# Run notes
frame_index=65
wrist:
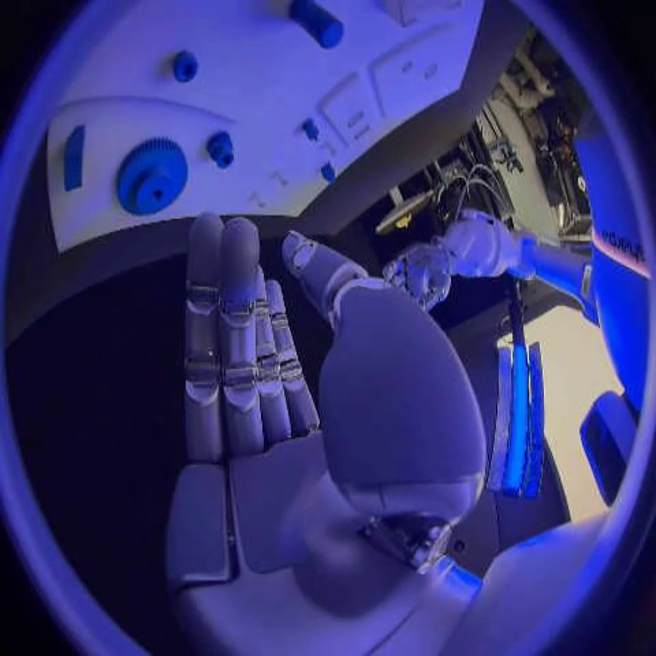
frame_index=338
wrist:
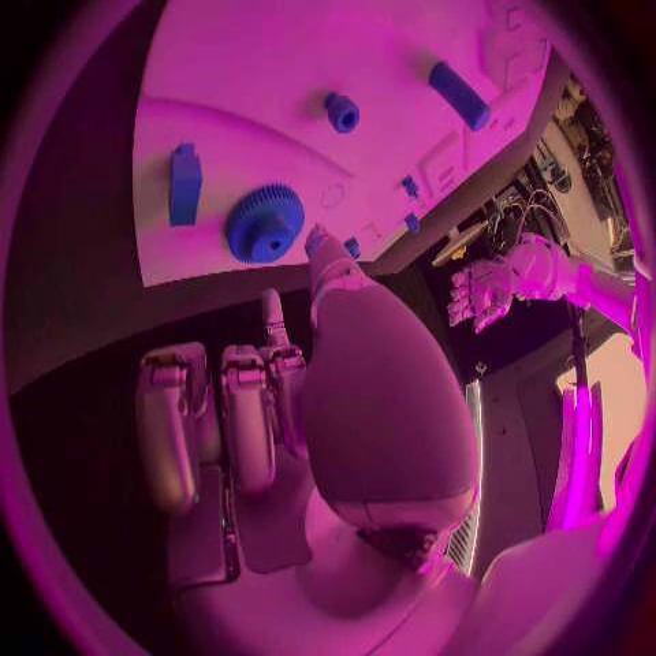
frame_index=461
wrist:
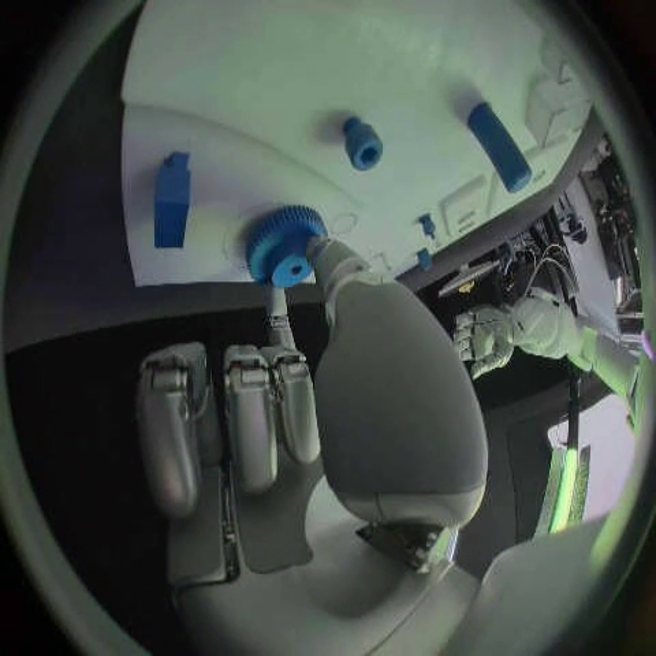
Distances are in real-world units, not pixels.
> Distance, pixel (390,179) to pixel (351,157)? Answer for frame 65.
roughly 11.7 inches
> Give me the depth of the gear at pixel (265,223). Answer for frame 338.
roughly 4.4 inches
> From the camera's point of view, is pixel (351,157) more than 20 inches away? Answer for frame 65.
no
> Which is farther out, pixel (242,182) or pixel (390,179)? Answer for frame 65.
pixel (390,179)
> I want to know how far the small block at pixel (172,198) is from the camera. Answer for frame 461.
roughly 1.8 inches
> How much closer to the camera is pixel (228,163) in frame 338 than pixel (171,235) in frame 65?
4.1 inches
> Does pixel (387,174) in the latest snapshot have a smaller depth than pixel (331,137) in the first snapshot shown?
yes
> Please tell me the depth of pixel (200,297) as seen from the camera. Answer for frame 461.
roughly 6.2 inches
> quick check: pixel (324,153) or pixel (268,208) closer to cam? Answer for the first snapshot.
pixel (324,153)
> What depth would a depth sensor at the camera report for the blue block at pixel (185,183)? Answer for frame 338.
roughly 2.0 inches
